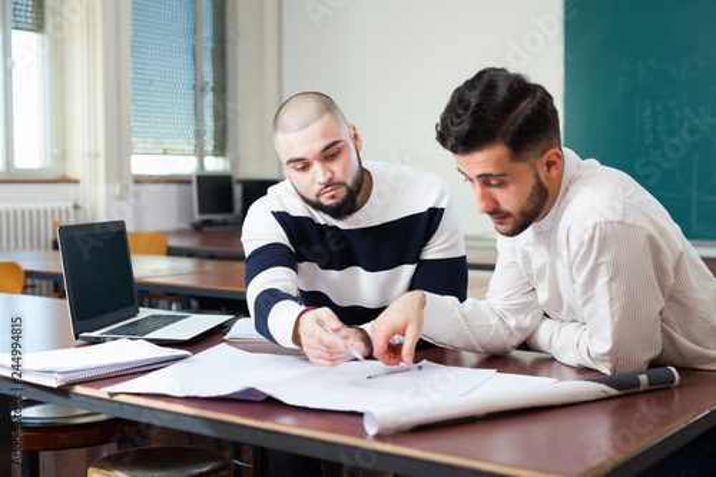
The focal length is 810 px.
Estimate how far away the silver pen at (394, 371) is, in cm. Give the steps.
Edges: (366, 376), (423, 365)
Actual size across the view ~ 9.9 cm
Size in the image = sqrt((423 - 366)**2 + (376 - 365)**2) = 58 px
Distance from the camera = focal length * actual size / size in the image = 810 * 9.9 / 58 = 138.3 cm
